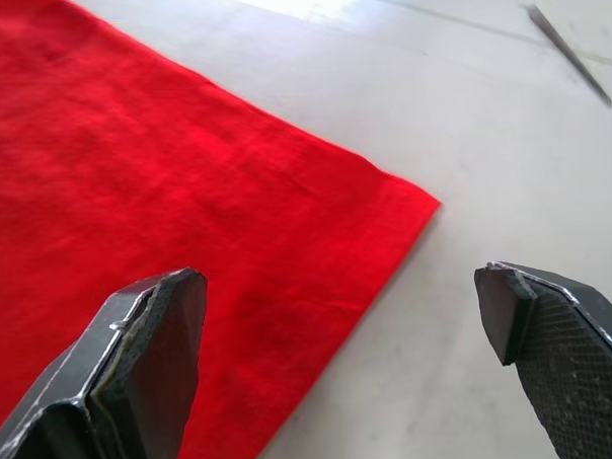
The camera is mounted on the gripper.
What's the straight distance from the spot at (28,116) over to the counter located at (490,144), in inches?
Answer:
8.1 inches
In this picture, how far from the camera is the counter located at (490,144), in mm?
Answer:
172 millimetres
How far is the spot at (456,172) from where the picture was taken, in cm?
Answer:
16.3 centimetres
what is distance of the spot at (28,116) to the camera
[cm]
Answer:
17.7 centimetres
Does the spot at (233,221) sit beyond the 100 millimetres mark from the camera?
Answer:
yes
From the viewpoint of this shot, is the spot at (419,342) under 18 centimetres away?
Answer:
yes
